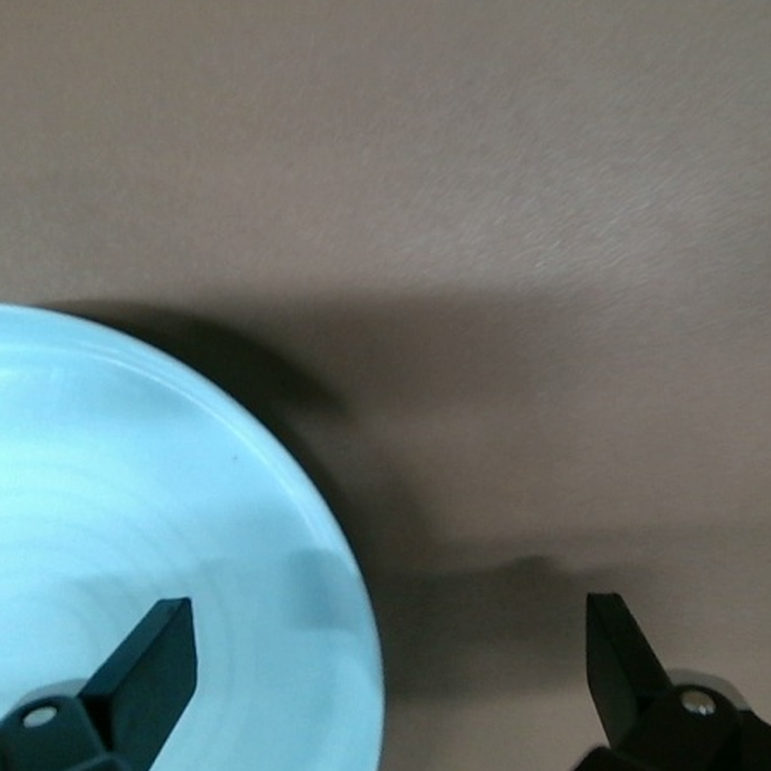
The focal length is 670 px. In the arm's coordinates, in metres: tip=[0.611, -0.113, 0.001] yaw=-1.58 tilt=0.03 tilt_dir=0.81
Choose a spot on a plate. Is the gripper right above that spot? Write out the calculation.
Plate: at (69, 517)
Where the gripper would land: (392, 598)
Gap right in the image ≈ -0.080 m
Gap up in the image ≈ 0.022 m
Image right, in the arm's axes = (cos(yaw), sin(yaw)) = (cos(-1.58), sin(-1.58)) = (-0.009, -1.000)
Image up, in the arm's axes = (-sin(yaw), cos(yaw)) = (1.000, -0.009)
Move = gap right × image right + gap up × image up = -0.080 × (-0.009, -1.000) + 0.022 × (1.000, -0.009) = (0.023, 0.080) m
New position = tip + move = (0.611, -0.113) + (0.023, 0.080) = (0.634, -0.033) m
Length of the move = √(0.023² + 0.080²) = 0.083 m
Lined up (within 0.02 m)? 0.083 ≥ 0.02, so no
